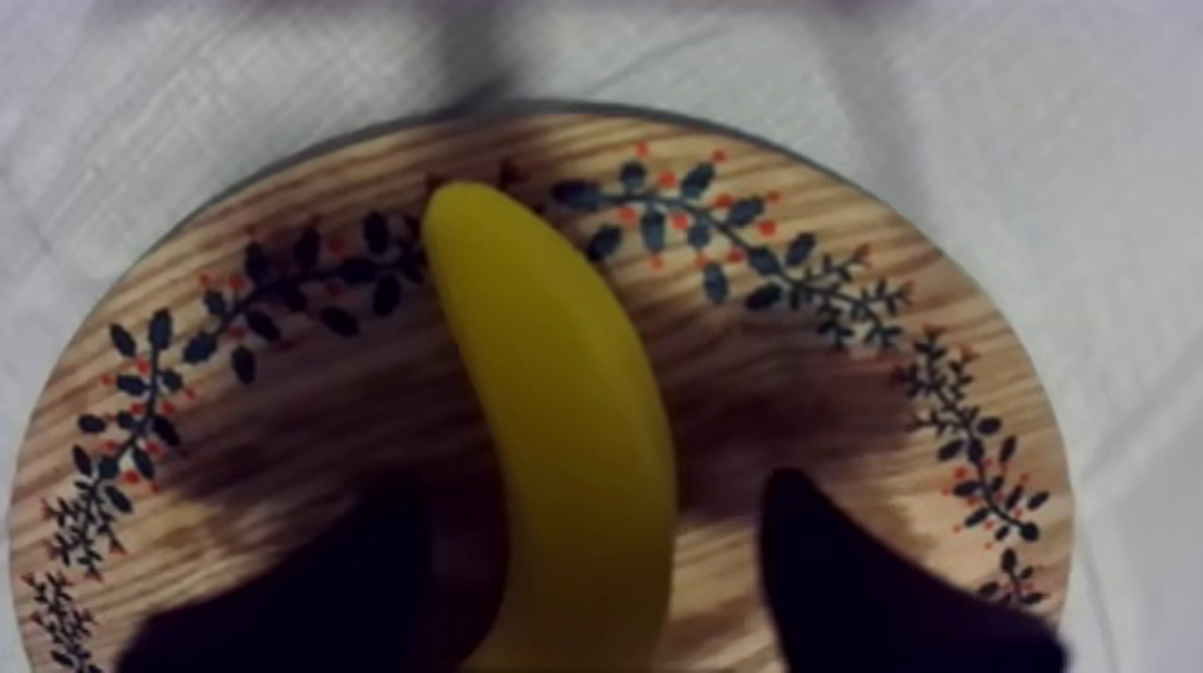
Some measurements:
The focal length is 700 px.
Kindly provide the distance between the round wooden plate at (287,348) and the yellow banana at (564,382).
5.9 centimetres.
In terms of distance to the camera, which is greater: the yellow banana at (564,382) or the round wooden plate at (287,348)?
The round wooden plate.
